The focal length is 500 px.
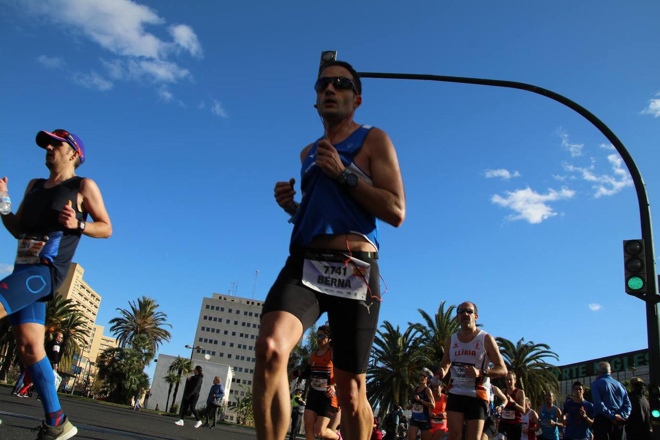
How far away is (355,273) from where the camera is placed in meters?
2.56

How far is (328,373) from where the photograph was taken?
23.8ft

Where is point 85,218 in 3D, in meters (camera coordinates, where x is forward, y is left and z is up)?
(4.07, 1.99, 0.01)

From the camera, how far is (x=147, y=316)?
66.3 m

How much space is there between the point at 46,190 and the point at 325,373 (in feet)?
15.5

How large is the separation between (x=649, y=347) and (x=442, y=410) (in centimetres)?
459

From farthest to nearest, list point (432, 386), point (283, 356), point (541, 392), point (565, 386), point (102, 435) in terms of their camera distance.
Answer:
1. point (565, 386)
2. point (541, 392)
3. point (432, 386)
4. point (102, 435)
5. point (283, 356)

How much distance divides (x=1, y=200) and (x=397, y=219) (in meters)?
3.05

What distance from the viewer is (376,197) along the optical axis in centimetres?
264

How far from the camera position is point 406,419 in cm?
3459

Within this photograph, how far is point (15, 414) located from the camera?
7.08 metres

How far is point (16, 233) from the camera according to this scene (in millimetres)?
3973

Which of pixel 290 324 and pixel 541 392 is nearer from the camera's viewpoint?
pixel 290 324

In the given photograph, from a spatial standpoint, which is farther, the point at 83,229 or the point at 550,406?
the point at 550,406

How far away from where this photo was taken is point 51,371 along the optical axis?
3.69m

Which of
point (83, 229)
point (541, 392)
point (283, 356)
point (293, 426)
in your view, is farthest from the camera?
point (541, 392)

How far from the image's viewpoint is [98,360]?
220 ft

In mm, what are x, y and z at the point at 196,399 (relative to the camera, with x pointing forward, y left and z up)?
(17000, 4549, -6113)

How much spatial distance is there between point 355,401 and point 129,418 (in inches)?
486

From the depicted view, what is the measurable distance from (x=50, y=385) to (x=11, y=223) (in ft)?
4.32

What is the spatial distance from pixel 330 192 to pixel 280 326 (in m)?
0.82

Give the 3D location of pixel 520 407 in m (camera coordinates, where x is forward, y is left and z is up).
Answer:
(11.55, -4.41, -4.32)

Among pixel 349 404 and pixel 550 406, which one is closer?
pixel 349 404
